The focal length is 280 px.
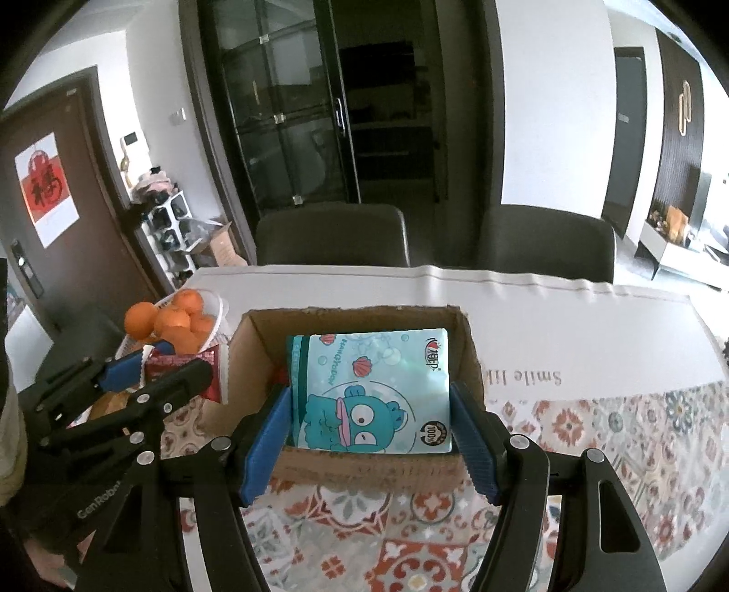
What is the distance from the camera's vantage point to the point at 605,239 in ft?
1.569

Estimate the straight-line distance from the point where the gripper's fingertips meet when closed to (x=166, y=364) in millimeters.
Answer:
123

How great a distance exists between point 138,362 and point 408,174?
156.1cm

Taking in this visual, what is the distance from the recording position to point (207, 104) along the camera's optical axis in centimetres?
104.8

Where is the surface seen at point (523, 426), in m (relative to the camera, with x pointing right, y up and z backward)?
(0.202, -0.148, -0.304)

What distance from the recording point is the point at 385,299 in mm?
517

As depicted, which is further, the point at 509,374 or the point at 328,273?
the point at 328,273

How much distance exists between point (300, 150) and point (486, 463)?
1585 millimetres

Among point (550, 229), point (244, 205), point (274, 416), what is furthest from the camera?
point (244, 205)

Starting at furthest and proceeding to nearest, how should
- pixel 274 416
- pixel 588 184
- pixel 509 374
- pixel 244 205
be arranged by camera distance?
pixel 244 205 → pixel 588 184 → pixel 509 374 → pixel 274 416

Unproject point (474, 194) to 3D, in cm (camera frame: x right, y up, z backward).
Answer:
(58.6, 66.0, -138.3)

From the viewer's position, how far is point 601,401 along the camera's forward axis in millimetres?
296

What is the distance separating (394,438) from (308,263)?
0.583m

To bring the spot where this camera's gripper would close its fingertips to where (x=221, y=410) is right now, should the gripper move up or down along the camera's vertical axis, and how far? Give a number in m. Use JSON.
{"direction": "down", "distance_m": 0.057}

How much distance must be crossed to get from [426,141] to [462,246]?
67.6cm

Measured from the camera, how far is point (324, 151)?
1.283 meters

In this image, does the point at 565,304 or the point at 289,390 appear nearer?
the point at 289,390

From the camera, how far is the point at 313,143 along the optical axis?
4.120ft

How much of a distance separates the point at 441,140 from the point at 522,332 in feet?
4.078

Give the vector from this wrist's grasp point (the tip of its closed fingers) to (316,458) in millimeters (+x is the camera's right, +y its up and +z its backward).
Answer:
(-38, -66, -48)

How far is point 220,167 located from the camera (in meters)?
1.320

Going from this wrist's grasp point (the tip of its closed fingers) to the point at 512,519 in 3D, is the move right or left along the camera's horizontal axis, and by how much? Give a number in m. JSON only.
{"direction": "right", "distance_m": 0.032}

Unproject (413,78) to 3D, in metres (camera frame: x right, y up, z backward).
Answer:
(0.219, 1.165, -1.017)

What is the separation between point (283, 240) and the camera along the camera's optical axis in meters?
0.635

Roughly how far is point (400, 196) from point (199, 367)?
1586 mm

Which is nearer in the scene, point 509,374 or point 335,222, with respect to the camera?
point 509,374

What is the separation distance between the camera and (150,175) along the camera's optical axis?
50.31 inches
